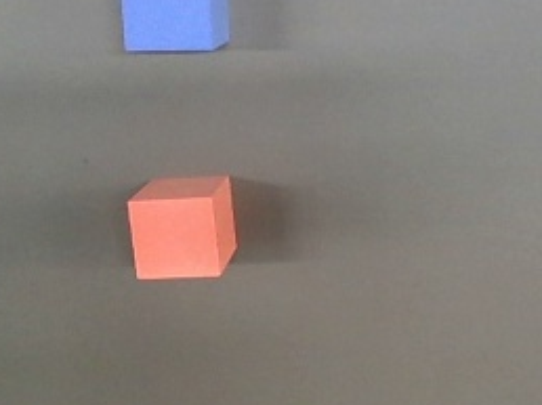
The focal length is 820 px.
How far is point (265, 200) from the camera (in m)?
0.641
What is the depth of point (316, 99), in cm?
62.2
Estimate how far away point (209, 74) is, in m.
0.619
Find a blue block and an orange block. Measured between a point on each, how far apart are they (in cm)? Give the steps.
Blue block: pixel (177, 11), depth: about 54.5 cm
Orange block: pixel (181, 221), depth: about 58.2 cm
Difference in the image plane: about 14.5 cm
Depth difference = 58.2 - 54.5 = 3.7 cm
Distance = sqrt(difference in the image plane^2 + depth difference^2) = sqrt(14.5^2 + 3.7^2) = 15.0 cm
